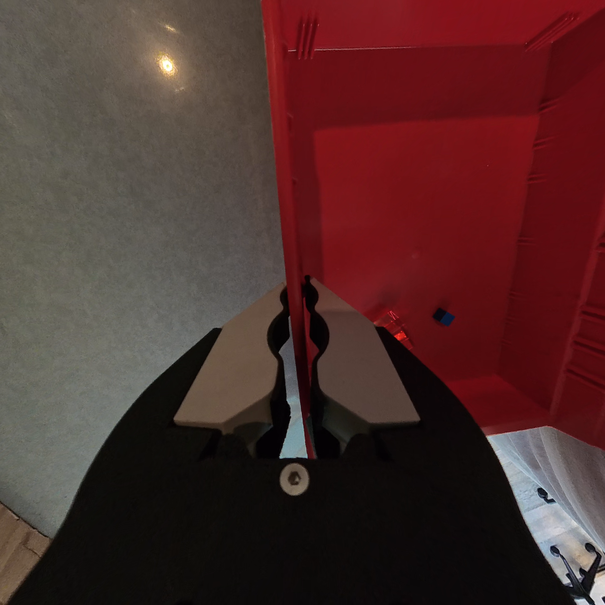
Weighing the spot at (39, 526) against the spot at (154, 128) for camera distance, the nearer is the spot at (154, 128).
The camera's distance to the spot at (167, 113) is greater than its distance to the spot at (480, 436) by 9.9 centimetres.
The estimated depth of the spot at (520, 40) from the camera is 16.6 centimetres.
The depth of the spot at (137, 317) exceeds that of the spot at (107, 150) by 3.3 centimetres.
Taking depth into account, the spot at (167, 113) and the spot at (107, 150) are 4.5 centimetres apart.
